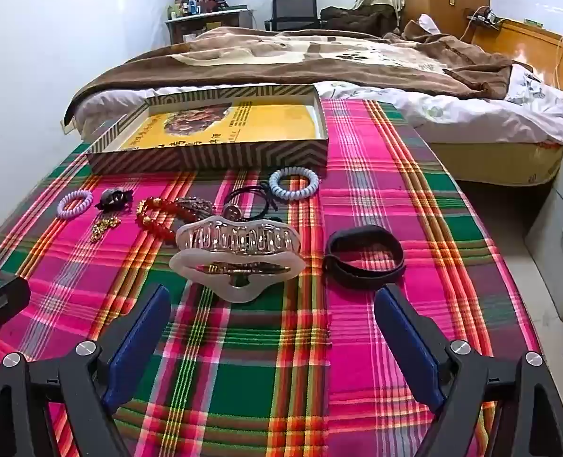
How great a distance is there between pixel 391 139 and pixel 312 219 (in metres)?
0.21

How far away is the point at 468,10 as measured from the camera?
4.447ft

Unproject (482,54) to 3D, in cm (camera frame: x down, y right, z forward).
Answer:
(-86.0, 104.6, 102.2)

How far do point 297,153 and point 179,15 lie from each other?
2.76 metres

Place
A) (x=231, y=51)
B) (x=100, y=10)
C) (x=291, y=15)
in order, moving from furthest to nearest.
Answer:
1. (x=291, y=15)
2. (x=100, y=10)
3. (x=231, y=51)

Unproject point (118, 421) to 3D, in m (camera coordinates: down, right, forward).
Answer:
(0.125, -0.101, 0.133)

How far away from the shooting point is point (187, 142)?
1.270 ft

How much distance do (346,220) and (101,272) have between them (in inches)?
9.04

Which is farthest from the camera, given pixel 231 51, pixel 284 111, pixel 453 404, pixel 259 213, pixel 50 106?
pixel 50 106

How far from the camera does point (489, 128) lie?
664 millimetres

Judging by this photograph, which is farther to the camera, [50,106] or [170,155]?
[50,106]

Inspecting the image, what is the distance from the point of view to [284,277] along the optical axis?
209 millimetres

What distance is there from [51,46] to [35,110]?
15.31 inches

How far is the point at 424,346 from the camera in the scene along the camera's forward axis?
0.249ft

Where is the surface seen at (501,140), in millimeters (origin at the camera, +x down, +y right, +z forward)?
(-254, 679, 675)

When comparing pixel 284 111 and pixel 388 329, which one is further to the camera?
pixel 284 111

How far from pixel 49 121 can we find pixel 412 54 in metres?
2.05

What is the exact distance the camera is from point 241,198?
296mm

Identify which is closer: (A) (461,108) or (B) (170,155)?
(B) (170,155)

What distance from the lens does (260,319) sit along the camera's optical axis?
0.639ft

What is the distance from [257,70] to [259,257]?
0.87 meters

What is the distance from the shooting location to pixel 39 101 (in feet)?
3.37

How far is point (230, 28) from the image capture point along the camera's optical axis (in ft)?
5.61
